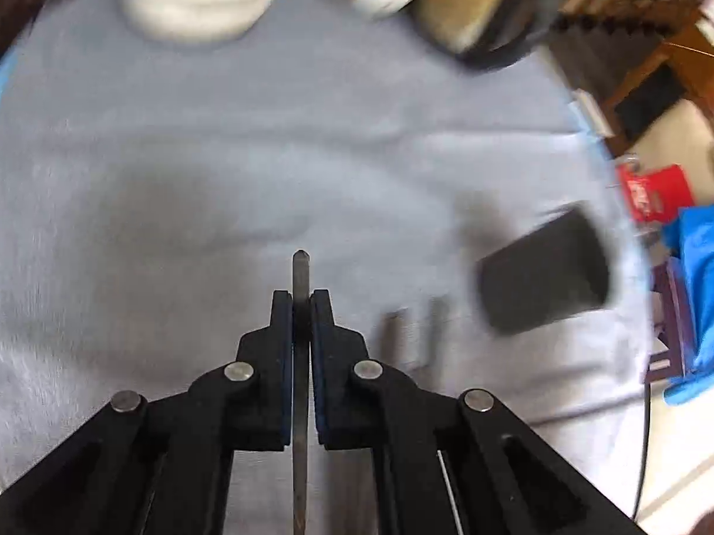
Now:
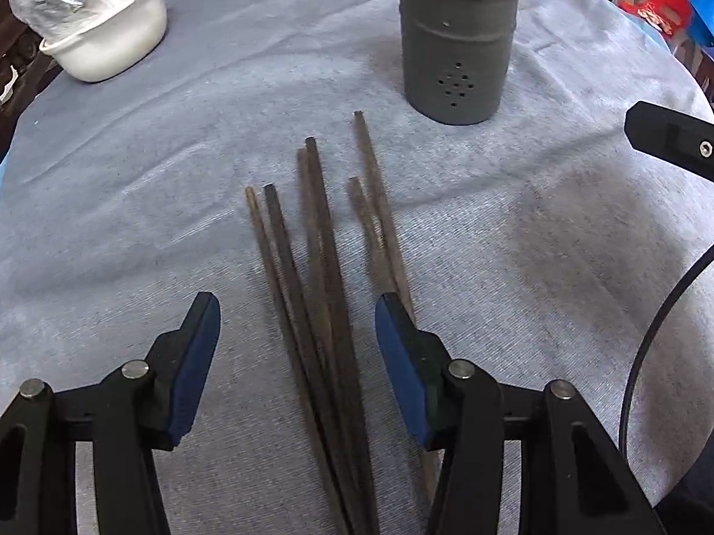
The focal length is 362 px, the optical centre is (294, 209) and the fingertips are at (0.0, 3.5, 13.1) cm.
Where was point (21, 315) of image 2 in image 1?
[18, 362]
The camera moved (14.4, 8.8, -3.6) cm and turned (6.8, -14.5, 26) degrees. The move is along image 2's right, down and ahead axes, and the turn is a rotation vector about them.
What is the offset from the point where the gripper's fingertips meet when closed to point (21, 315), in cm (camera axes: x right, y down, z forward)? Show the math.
Match in image 1: (18, 362)
Lens distortion: too large to triangulate
Depth ~ 21.3 cm
Right of the camera ~ -21.3 cm
Down from the camera ~ 8.3 cm
Offset = (right, down, depth) - fingertips = (-21.3, 8.3, 21.3) - (0.0, 3.5, 13.1) = (-21.3, 4.8, 8.2) cm
Between the fingers? no
